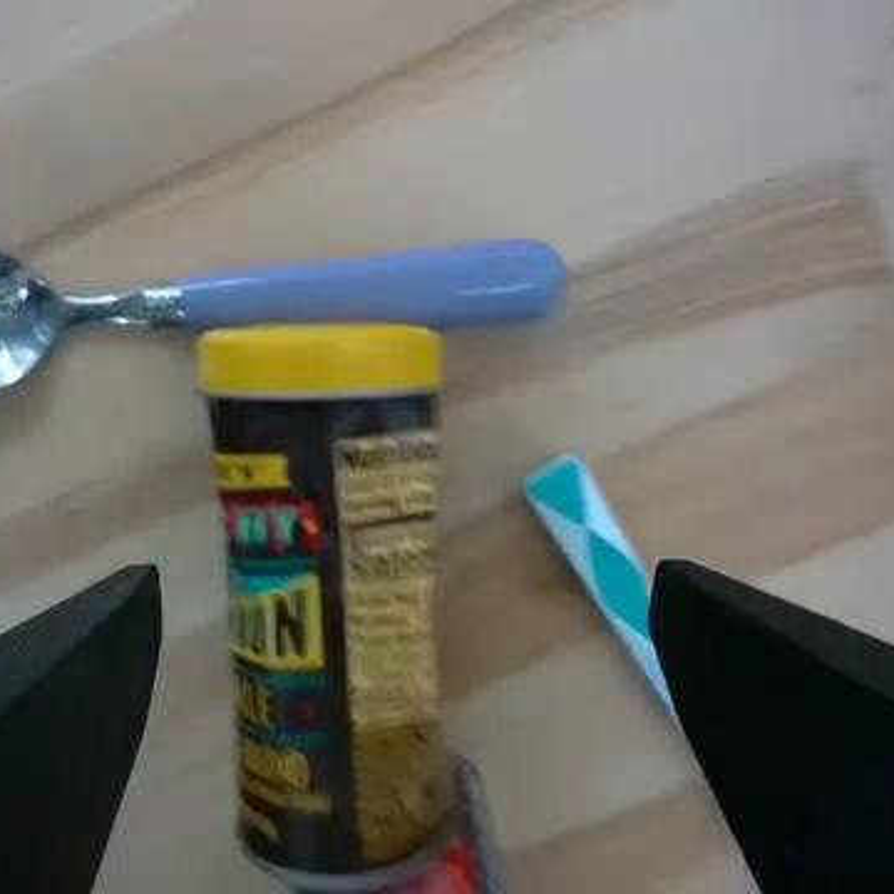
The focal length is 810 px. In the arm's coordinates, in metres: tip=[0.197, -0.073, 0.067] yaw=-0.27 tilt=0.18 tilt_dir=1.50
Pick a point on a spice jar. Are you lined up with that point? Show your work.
Spice jar: pixel (326, 597)
Spot straight below the gripper: (397, 516)
Offset right in the picture ≈ -0.013 m
Offset up in the picture ≈ -0.014 m
Picture right, in the arm's axes = (cos(yaw), sin(yaw)) = (cos(-0.27), sin(-0.27)) = (0.964, -0.267)
Picture up, in the arm's axes = (-sin(yaw), cos(yaw)) = (0.267, 0.964)
Move = offset right × picture right + offset up × picture up = -0.013 × (0.964, -0.267) + (-0.014) × (0.267, 0.964) = (-0.016, -0.010) m
New position = tip + move = (0.197, -0.073) + (-0.016, -0.010) = (0.181, -0.083) m
Distance to move = √((-0.016)² + (-0.010)²) = 0.019 m
Lined up (within 0.02 m)? 0.019 < 0.02, so yes
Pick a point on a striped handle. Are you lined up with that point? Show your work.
Striped handle: pixel (589, 537)
Spot straight below the gripper: (397, 516)
Offset right in the picture ≈ 0.046 m
Offset up in the picture ≈ -0.014 m
Picture right, in the arm's axes = (cos(yaw), sin(yaw)) = (cos(-0.27), sin(-0.27)) = (0.964, -0.267)
Picture up, in the arm's axes = (-sin(yaw), cos(yaw)) = (0.267, 0.964)
Move = offset right × picture right + offset up × picture up = 0.046 × (0.964, -0.267) + (-0.014) × (0.267, 0.964) = (0.041, -0.026) m
New position = tip + move = (0.197, -0.073) + (0.041, -0.026) = (0.238, -0.099) m
Distance to move = √(0.041² + (-0.026)²) = 0.049 m
Lined up (within 0.02 m)? 0.049 ≥ 0.02, so no
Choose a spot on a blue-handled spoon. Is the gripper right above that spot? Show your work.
Blue-handled spoon: pixel (177, 296)
Spot straight below the gripper: (397, 516)
Offset right in the picture ≈ -0.049 m
Offset up in the picture ≈ 0.042 m
Picture right, in the arm's axes = (cos(yaw), sin(yaw)) = (cos(-0.27), sin(-0.27)) = (0.964, -0.267)
Picture up, in the arm's axes = (-sin(yaw), cos(yaw)) = (0.267, 0.964)
Move = offset right × picture right + offset up × picture up = -0.049 × (0.964, -0.267) + 0.042 × (0.267, 0.964) = (-0.036, 0.054) m
New position = tip + move = (0.197, -0.073) + (-0.036, 0.054) = (0.161, -0.019) m
Distance to move = √((-0.036)² + 0.054²) = 0.065 m
Lined up (within 0.02 m)? 0.065 ≥ 0.02, so no
